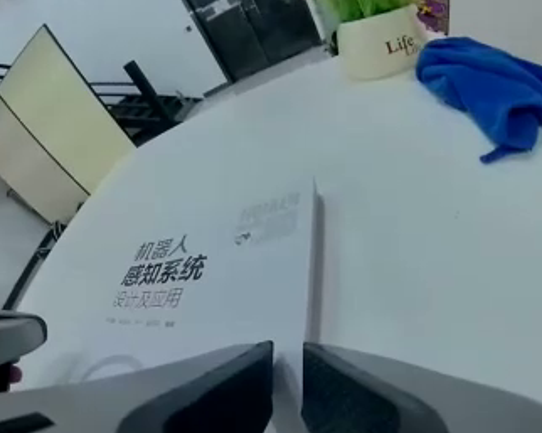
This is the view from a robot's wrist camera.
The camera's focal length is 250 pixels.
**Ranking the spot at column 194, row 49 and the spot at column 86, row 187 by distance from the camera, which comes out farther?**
the spot at column 194, row 49

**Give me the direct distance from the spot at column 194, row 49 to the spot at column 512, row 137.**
roughly 547 centimeters

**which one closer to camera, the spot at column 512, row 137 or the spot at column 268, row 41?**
the spot at column 512, row 137

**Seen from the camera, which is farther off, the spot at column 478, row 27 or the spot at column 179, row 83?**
the spot at column 179, row 83

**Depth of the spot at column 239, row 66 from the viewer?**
roughly 458 centimeters

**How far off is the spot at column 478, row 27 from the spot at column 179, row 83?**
roughly 524 centimeters

